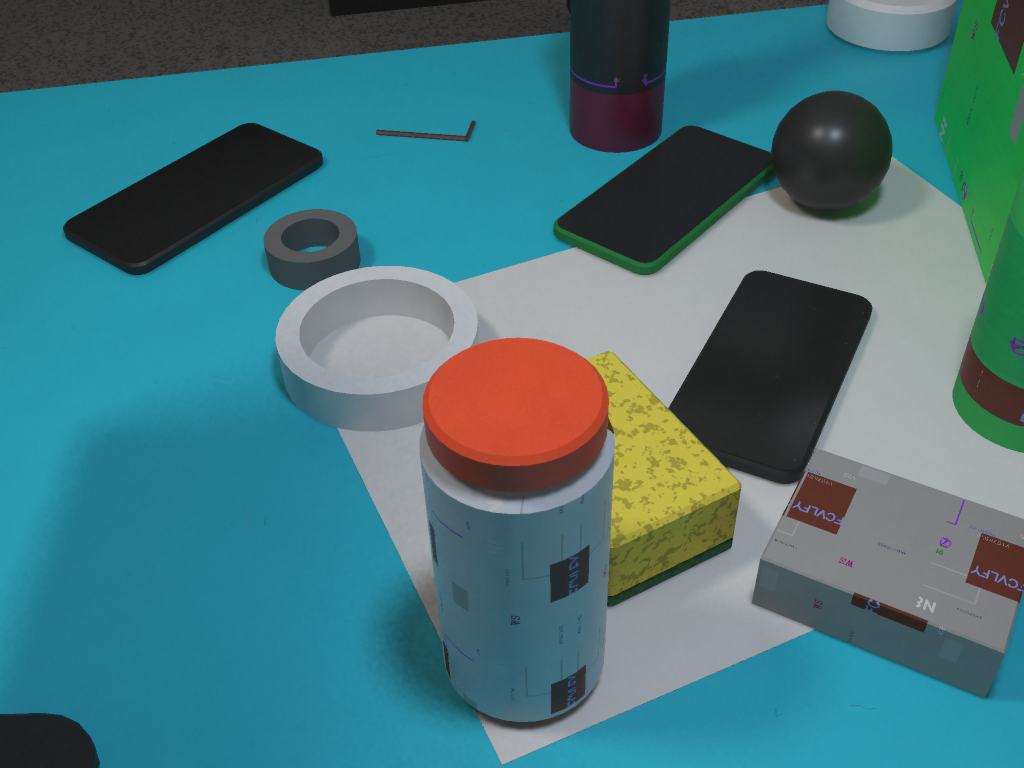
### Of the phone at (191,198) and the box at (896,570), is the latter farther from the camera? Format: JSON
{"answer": false}

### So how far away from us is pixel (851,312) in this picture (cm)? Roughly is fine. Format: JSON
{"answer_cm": 58}

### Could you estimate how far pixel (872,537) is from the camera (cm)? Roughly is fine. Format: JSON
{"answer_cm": 44}

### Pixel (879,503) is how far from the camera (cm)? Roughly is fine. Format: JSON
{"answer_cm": 45}

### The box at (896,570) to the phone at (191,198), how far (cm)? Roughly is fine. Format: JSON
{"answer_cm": 45}

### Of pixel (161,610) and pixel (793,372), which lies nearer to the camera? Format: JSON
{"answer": "pixel (161,610)"}

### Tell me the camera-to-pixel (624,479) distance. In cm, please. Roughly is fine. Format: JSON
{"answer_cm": 45}

